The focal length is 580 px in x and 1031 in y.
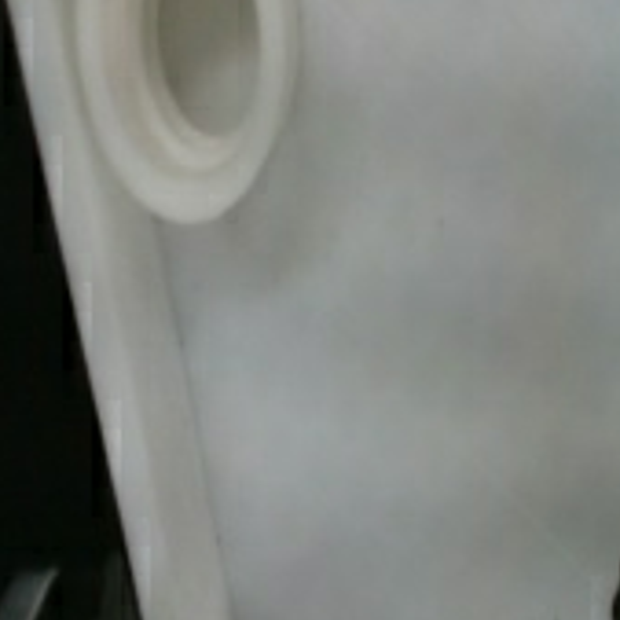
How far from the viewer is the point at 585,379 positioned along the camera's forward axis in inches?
4.83

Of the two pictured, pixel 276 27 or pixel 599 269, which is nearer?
pixel 276 27

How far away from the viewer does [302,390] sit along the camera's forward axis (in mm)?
127

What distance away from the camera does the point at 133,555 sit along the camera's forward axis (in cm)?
11.0

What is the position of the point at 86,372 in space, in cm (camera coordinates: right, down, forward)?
(-4.9, 0.8, 13.0)

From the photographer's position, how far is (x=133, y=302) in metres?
0.112

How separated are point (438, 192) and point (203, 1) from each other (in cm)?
5.2

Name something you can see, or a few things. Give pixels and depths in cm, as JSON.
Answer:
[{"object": "round socket", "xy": [192, 49], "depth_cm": 11.7}]

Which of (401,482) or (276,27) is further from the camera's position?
(401,482)

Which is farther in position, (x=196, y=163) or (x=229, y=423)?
(x=229, y=423)

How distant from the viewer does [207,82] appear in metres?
0.118

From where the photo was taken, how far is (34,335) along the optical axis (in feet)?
0.425

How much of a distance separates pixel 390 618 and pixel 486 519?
0.026 m

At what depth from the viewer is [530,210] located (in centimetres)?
11.8

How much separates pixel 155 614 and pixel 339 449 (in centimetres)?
4.2

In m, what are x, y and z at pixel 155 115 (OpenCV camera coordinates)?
(-0.028, -0.020, 0.108)

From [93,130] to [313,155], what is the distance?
4.2 cm

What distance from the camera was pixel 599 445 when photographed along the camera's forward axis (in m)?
0.125
